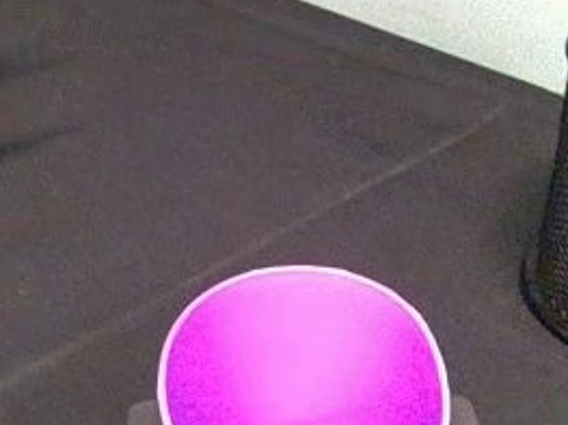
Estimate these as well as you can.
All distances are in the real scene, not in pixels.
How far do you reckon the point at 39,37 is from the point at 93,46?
0.041 meters
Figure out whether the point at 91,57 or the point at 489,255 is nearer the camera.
the point at 489,255
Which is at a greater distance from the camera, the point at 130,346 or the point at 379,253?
the point at 379,253
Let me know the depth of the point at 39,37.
0.542 meters
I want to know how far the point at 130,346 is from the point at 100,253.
0.059 meters
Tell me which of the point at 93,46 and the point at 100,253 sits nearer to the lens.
the point at 100,253
